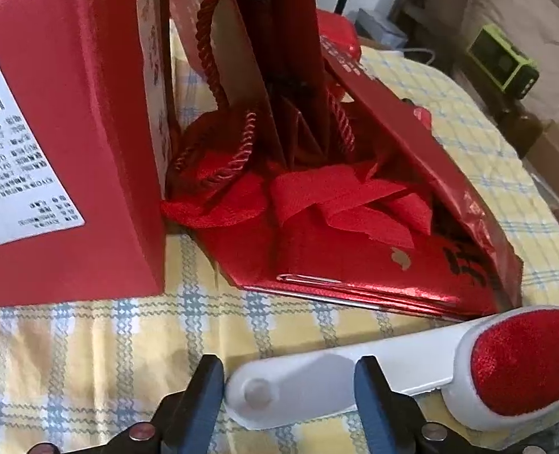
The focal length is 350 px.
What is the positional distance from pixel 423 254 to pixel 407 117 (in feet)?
0.251

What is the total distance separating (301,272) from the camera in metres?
0.144

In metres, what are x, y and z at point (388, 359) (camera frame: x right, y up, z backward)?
(0.043, -0.051, -0.127)

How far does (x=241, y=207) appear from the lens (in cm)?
15.7

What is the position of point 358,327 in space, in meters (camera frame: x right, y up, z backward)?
(0.036, -0.045, -0.152)

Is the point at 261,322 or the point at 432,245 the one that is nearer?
the point at 261,322

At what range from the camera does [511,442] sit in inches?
5.10

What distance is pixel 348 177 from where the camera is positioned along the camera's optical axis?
0.173 metres

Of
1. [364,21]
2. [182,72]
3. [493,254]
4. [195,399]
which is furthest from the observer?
[364,21]

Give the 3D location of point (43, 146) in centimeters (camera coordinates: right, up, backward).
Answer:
(-5.7, 2.2, -7.0)

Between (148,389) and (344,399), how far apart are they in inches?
2.92

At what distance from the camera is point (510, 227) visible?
0.235 metres

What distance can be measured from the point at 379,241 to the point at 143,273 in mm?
106

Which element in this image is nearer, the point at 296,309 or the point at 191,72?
the point at 296,309

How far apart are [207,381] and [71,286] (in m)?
0.067

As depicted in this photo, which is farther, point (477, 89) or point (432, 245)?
point (477, 89)

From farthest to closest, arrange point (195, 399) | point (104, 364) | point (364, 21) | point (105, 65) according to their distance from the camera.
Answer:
point (364, 21) → point (104, 364) → point (195, 399) → point (105, 65)

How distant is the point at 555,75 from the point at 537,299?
1.074 meters

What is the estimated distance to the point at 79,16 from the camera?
5.0cm

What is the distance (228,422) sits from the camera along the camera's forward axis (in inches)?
4.45

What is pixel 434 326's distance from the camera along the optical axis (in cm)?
16.1

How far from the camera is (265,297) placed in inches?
5.94

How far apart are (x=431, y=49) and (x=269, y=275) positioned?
2.892 feet
